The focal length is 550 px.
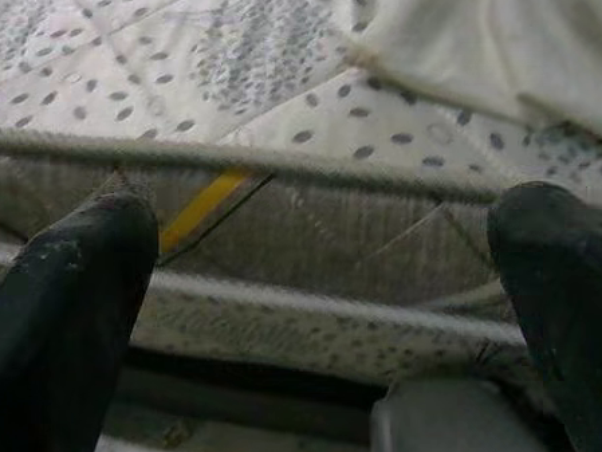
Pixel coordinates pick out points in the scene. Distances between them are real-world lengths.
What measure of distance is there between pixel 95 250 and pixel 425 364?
0.860ft

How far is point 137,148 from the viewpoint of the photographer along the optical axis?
242 millimetres

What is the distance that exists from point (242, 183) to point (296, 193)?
0.02 metres

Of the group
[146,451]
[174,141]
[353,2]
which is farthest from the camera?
[146,451]

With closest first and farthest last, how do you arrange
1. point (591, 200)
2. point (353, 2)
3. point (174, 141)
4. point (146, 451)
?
point (591, 200), point (174, 141), point (353, 2), point (146, 451)

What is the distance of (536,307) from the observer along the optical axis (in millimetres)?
85

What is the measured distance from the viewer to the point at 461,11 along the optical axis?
9.21 inches

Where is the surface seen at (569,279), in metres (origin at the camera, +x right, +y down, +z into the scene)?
(0.037, 0.007, 0.076)

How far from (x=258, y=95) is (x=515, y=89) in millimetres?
116

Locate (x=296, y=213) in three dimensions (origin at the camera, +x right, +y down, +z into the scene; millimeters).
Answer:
(-2, -5, 236)

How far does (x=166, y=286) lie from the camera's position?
0.29 metres

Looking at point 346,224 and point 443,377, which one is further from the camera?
point 443,377

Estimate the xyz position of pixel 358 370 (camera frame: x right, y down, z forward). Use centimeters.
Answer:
(3.5, 8.9, 34.6)

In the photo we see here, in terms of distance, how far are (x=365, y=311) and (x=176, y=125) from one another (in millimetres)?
126

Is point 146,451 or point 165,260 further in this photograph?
point 146,451

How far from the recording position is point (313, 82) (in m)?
0.26

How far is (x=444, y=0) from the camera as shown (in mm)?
231

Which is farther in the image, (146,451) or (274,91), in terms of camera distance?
(146,451)

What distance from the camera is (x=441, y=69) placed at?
0.25m

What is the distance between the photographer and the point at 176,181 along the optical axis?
241 millimetres

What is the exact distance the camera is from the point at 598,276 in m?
0.07

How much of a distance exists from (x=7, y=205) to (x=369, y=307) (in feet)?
0.61

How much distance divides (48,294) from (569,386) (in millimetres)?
69
